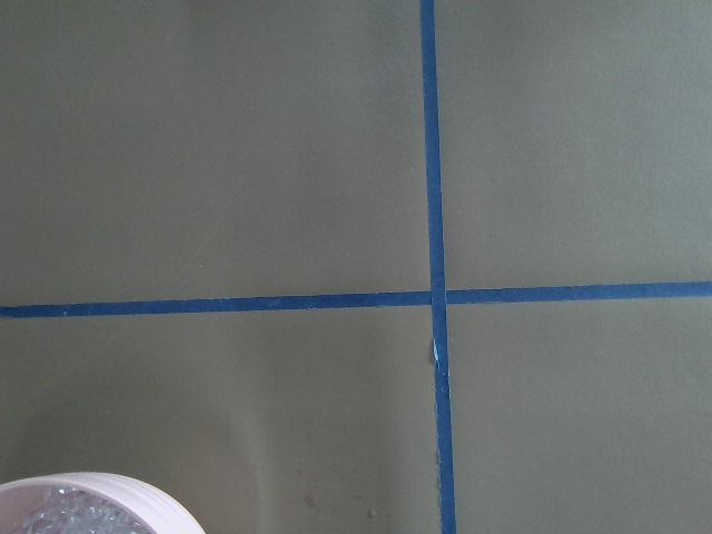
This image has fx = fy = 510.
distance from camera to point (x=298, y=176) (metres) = 0.388
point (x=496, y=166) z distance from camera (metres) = 0.370
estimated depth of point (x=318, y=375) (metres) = 0.374
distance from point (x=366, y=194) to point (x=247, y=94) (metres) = 0.123
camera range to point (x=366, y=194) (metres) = 0.380
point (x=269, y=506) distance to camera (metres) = 0.371
